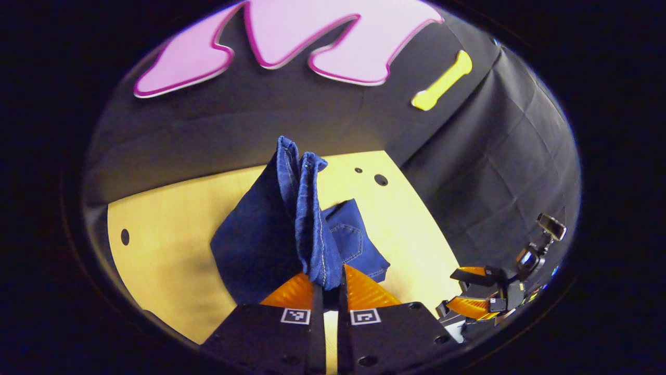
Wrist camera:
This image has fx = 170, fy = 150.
less depth (pixel x=430, y=285 vs the doubled cuffs at x=307, y=208): The doubled cuffs at x=307, y=208.
depth reading for pixel x=318, y=261: 4 inches.
direct distance pixel x=292, y=292–the doubled cuffs at x=307, y=208: 3 inches.
closest between pixel x=409, y=273 and pixel x=337, y=287: Pixel x=337, y=287.
camera range to pixel x=202, y=212: 12 inches.
Distance (pixel x=409, y=273, pixel x=430, y=285): 4 inches.
camera-to-pixel x=292, y=292 distance: 3 inches.
